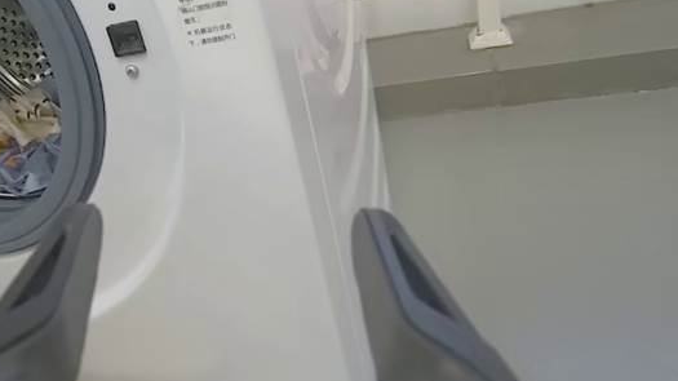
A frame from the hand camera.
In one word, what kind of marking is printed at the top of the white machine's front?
Text
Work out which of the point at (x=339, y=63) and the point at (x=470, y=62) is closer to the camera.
The point at (x=339, y=63)
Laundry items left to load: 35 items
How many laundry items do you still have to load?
35 items
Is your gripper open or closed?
It is open.
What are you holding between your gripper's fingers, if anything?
I'm not holding anything.
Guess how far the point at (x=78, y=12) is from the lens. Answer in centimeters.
37.0 centimeters
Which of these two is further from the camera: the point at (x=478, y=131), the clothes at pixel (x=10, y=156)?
The point at (x=478, y=131)
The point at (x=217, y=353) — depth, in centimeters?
49.3 centimeters
